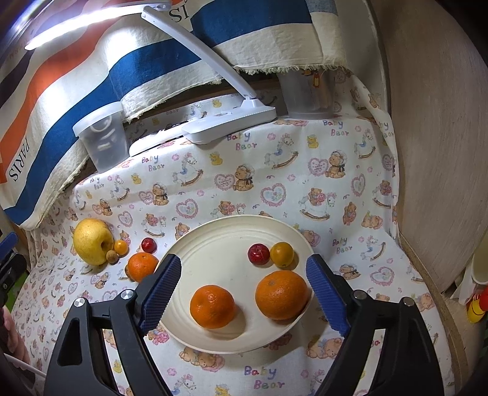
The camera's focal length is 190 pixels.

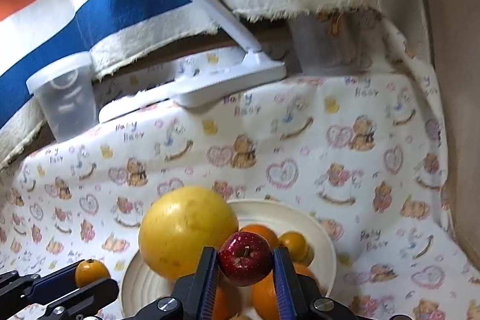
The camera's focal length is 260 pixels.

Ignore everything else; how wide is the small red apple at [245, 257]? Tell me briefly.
2.6 centimetres wide.
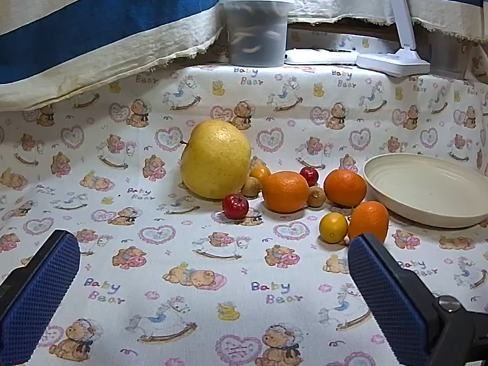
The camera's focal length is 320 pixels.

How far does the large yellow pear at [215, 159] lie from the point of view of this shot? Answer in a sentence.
The camera is 33.0 centimetres from the large yellow pear at [215, 159].
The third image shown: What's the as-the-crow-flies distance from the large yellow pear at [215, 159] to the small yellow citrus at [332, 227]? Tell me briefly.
Roughly 13.7 centimetres.
